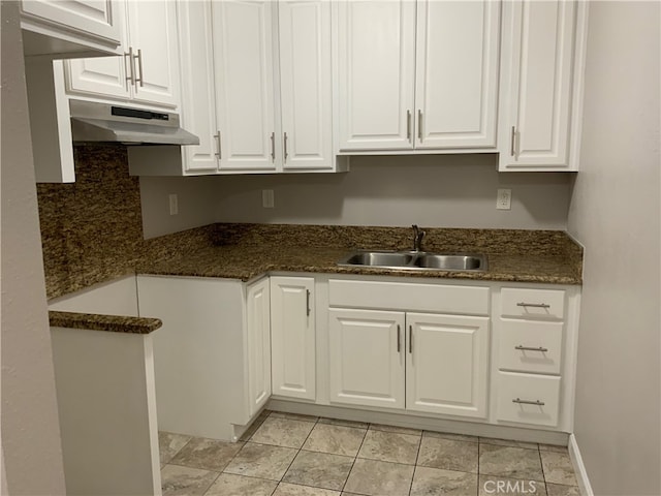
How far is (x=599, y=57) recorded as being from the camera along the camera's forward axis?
7.20ft

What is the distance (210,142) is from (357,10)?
39.7 inches

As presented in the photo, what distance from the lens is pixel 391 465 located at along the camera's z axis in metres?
2.47

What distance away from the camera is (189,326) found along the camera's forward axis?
265cm

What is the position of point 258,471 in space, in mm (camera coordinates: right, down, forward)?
(-329, 1024, 2432)

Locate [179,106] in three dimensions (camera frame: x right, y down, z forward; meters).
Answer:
(-0.71, -0.66, 2.50)

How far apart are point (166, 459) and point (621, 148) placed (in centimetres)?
235

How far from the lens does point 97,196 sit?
2.42 metres

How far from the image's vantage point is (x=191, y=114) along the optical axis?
258 cm

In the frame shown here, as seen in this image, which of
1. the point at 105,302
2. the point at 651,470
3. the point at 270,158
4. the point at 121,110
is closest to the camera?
the point at 651,470

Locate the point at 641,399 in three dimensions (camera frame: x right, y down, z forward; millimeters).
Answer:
(890, 432, 1517)

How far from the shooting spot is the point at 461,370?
2.63 meters

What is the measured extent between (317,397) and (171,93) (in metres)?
1.71

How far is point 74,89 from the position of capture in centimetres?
185

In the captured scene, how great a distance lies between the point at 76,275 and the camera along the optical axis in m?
2.29

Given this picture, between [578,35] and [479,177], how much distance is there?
0.86 metres

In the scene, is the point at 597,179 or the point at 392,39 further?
the point at 392,39

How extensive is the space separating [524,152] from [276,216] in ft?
5.04

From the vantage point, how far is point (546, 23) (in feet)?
8.09

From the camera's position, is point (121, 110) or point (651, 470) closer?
point (651, 470)

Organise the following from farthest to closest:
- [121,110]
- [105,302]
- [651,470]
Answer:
1. [105,302]
2. [121,110]
3. [651,470]

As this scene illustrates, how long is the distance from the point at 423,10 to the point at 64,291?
2.11 meters
